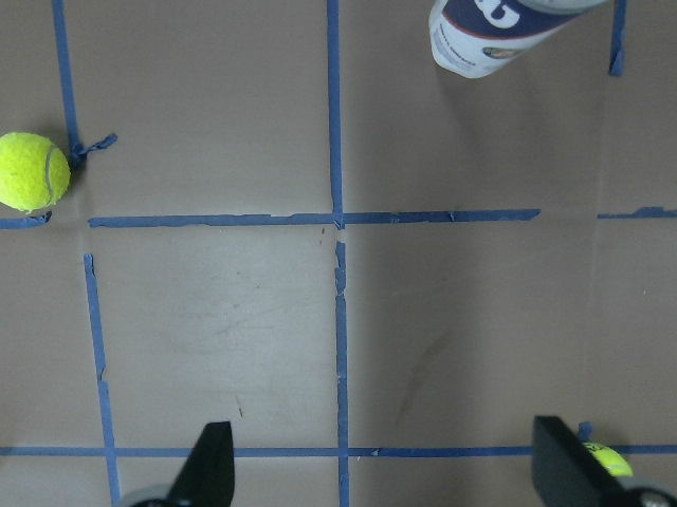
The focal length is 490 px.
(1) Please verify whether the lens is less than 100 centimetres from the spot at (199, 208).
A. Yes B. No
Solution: A
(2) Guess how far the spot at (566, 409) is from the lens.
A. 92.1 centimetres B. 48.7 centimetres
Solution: B
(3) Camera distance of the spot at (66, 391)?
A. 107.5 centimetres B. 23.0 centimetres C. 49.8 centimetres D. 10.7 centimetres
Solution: C
